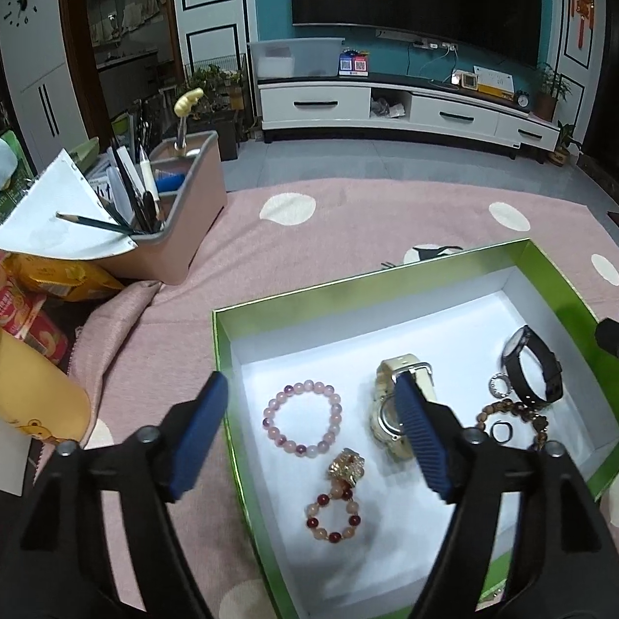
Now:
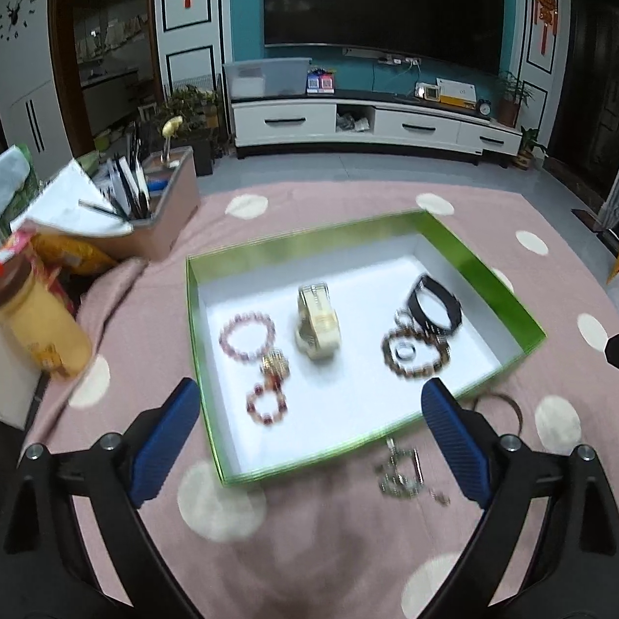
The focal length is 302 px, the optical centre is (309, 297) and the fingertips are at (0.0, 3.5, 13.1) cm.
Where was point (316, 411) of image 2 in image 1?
[396, 520]
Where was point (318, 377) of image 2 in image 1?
[401, 474]
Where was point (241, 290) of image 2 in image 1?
[292, 347]
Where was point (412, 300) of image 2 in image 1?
[512, 362]
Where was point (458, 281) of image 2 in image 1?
[556, 330]
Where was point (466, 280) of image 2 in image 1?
[564, 329]
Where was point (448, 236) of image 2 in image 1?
[553, 274]
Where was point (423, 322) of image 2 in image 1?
[523, 393]
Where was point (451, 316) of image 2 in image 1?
[548, 379]
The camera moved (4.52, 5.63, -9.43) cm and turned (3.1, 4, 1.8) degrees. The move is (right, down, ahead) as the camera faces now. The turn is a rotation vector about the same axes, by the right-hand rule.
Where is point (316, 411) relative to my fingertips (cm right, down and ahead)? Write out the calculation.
In image 1: (396, 520)
Lens distortion: too large to triangulate
Depth ~ 24.1 cm
Right of the camera ~ 0.6 cm
Down from the camera ~ 9.6 cm
From the fingertips = (right, down, depth) - fingertips = (0.6, 9.6, 24.1) - (0.0, 3.5, 13.1) = (0.6, 6.1, 11.0) cm
Would the fingertips close on that exact spot? no
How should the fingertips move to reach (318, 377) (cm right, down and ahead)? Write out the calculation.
In image 1: (401, 474)
Lens distortion: too large to triangulate
Depth ~ 26.3 cm
Right of the camera ~ 0.8 cm
Down from the camera ~ 7.2 cm
From the fingertips = (right, down, depth) - fingertips = (0.8, 7.2, 26.3) - (0.0, 3.5, 13.1) = (0.8, 3.7, 13.2) cm
Would the fingertips close on that exact spot? no
